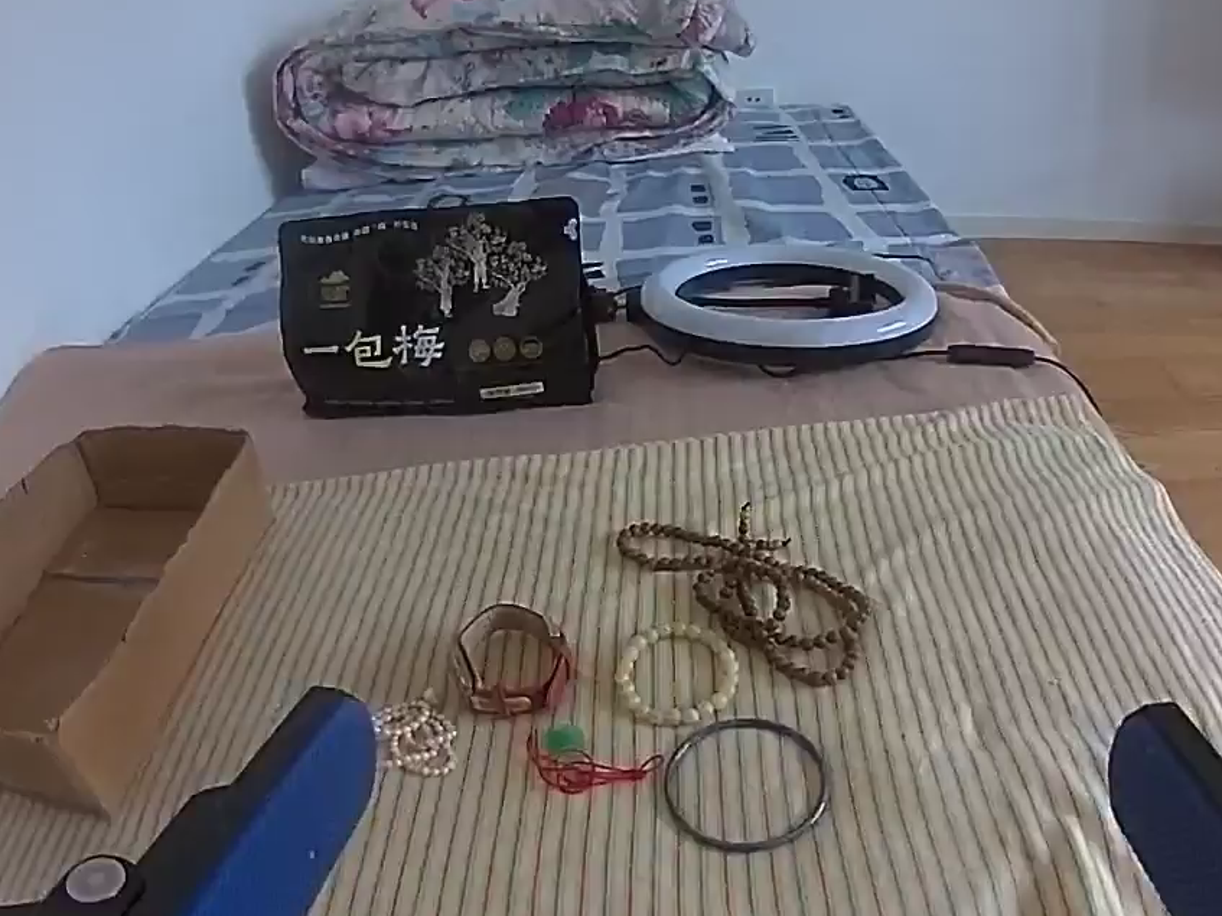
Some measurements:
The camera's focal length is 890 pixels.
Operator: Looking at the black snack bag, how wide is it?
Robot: 5.8in
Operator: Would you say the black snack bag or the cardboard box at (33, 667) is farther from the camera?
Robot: the black snack bag
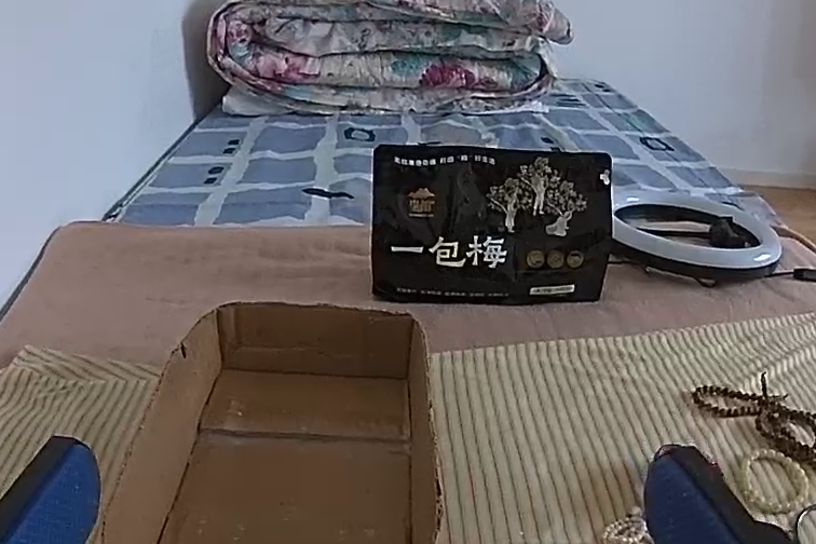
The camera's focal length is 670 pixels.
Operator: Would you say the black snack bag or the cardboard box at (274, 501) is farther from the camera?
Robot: the black snack bag
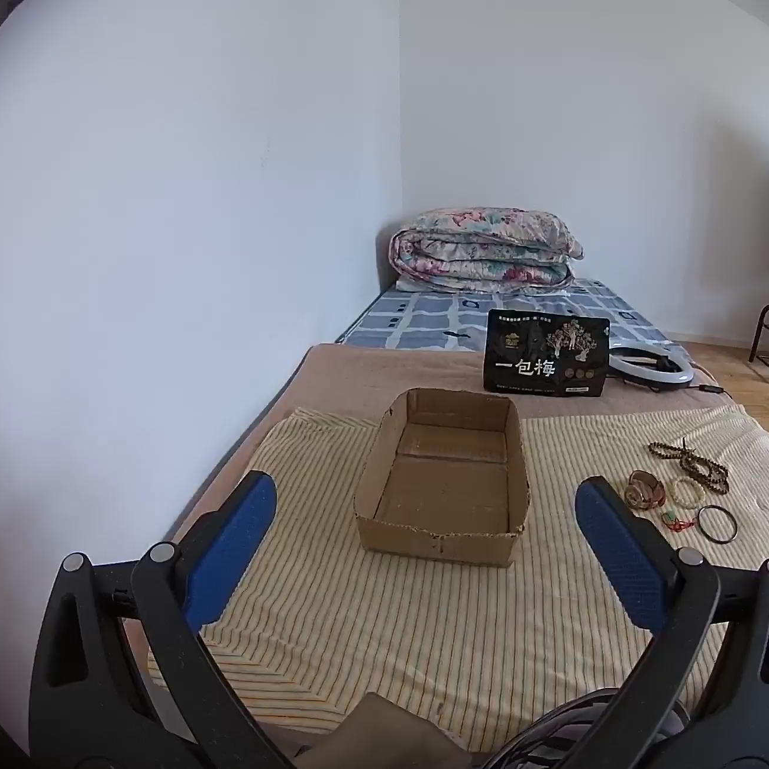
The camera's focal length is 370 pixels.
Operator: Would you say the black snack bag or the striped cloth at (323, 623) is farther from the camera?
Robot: the black snack bag
